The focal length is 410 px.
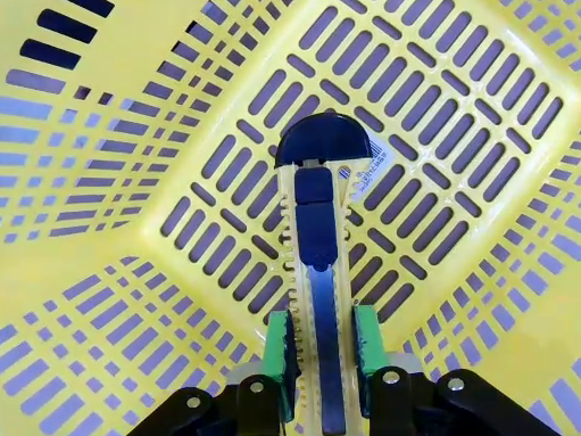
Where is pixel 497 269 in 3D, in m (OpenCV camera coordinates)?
(0.119, 0.030, 0.215)

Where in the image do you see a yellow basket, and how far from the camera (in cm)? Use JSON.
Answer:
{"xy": [479, 106], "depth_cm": 23.5}

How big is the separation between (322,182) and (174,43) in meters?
0.108

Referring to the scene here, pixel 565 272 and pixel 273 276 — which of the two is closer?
pixel 565 272

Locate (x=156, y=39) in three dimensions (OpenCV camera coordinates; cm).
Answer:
(-6.1, -8.1, 16.8)

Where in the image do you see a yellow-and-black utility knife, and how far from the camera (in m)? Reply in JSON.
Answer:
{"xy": [315, 229], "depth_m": 0.137}

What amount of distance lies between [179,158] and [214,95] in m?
0.050

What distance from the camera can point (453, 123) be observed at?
23.9cm

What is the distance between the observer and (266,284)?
0.278 metres

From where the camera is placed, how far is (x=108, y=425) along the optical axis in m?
0.163

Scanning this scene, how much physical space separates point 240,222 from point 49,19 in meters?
0.183

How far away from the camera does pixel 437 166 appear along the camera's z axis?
0.245 metres

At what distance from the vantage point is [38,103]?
0.138 metres

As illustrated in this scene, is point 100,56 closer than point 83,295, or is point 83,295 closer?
point 100,56

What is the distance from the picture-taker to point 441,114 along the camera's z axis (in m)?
0.241

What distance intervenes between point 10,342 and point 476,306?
242 mm

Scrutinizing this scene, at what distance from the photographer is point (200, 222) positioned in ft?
0.920

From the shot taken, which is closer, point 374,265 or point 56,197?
point 56,197

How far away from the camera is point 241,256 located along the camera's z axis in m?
0.278
